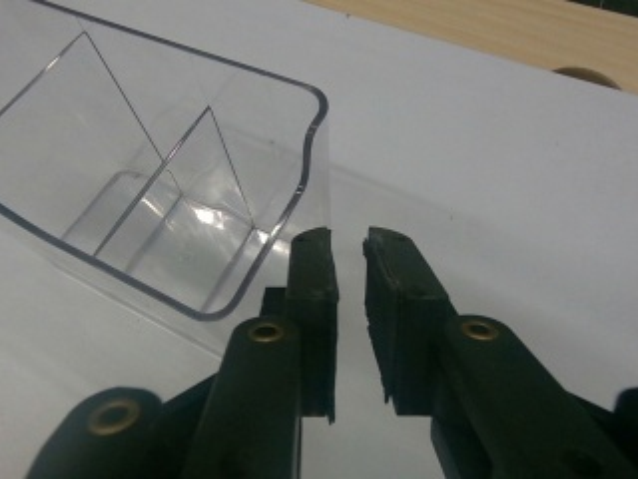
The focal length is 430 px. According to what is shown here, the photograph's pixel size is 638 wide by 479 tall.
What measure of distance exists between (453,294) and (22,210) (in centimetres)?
21.6

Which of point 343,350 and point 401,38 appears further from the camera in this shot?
point 401,38

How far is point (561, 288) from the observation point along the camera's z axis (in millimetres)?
186

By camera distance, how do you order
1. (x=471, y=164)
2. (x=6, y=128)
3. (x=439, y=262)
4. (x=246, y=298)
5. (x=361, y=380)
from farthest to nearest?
(x=6, y=128), (x=471, y=164), (x=439, y=262), (x=361, y=380), (x=246, y=298)

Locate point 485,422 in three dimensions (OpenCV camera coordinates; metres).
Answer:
(0.021, 0.023, 0.055)

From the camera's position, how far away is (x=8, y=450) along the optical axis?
16.8cm

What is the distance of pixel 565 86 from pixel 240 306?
233 mm

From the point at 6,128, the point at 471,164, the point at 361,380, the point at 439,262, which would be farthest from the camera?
the point at 6,128

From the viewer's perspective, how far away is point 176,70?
0.133 m

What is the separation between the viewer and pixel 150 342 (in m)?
0.184

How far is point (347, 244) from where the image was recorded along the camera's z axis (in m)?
0.200

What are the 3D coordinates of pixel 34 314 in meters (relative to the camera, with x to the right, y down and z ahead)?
(-0.129, 0.034, 0.193)

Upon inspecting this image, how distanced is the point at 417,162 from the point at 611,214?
91 mm

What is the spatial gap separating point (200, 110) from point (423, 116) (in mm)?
129

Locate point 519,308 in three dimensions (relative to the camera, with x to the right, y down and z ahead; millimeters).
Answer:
(84, 29, 183)

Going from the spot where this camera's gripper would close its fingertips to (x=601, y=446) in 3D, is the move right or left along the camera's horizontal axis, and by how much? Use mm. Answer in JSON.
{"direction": "right", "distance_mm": 26}

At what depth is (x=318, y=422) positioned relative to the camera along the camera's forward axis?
0.166 m

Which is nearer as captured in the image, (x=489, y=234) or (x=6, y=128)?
(x=489, y=234)

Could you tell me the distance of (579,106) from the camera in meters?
0.229

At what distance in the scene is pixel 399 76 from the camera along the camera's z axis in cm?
24.5

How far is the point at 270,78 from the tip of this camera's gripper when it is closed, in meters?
0.053

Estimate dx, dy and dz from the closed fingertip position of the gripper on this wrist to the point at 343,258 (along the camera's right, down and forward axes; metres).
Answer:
(0.005, 0.002, 0.085)

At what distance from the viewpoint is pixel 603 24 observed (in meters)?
0.286

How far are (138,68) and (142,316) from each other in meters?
0.105

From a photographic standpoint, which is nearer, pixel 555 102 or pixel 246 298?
pixel 246 298

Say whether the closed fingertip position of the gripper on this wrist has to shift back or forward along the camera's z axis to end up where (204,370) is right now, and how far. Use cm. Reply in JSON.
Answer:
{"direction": "forward", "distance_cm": 6.5}
